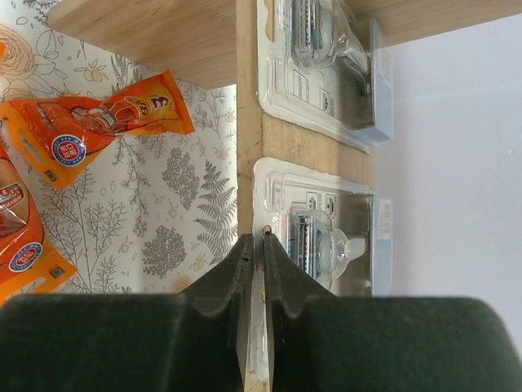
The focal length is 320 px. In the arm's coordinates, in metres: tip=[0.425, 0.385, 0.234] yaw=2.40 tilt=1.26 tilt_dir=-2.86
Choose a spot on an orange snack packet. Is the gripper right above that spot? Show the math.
Orange snack packet: pixel (60, 132)
Going straight down, the gripper lands at: (258, 240)
Offset right in the picture ≈ -0.004 m
Offset up in the picture ≈ 0.078 m
Picture right, in the arm's axes = (cos(yaw), sin(yaw)) = (cos(2.40), sin(2.40)) = (-0.737, 0.675)
Picture up, in the arm's axes = (-sin(yaw), cos(yaw)) = (-0.675, -0.737)
Move = offset right × picture right + offset up × picture up = -0.004 × (-0.737, 0.675) + 0.078 × (-0.675, -0.737) = (-0.050, -0.060) m
Target = tip + move = (0.425, 0.385) + (-0.050, -0.060) = (0.375, 0.325) m
Distance to move = √((-0.050)² + (-0.060)²) = 0.078 m
Lined up (within 0.02 m)? 0.078 ≥ 0.02, so no
